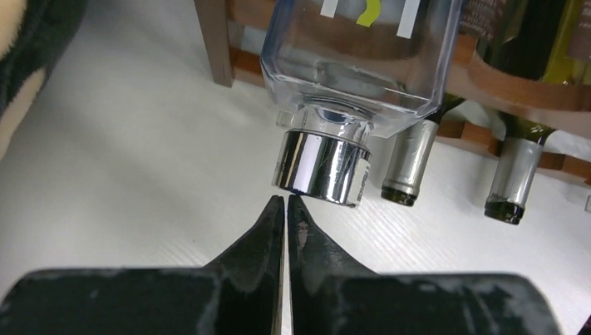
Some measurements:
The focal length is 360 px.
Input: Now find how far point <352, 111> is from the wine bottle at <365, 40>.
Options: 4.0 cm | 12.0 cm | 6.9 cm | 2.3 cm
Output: 2.3 cm
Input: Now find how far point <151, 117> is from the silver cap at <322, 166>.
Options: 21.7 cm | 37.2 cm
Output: 21.7 cm
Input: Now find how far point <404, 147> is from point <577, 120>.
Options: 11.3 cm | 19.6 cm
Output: 11.3 cm
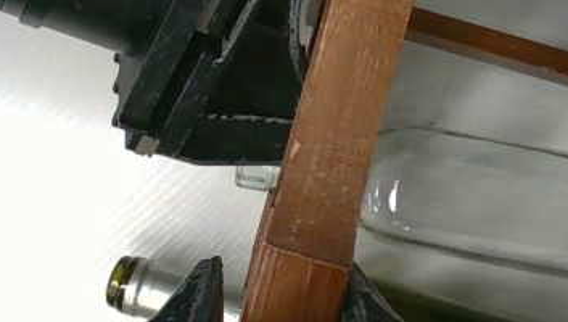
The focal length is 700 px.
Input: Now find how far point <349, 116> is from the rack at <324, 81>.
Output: 0.8 cm
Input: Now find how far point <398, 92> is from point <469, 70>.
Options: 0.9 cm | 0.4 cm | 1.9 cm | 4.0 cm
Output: 4.0 cm
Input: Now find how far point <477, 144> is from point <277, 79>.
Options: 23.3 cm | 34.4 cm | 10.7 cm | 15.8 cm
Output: 15.8 cm
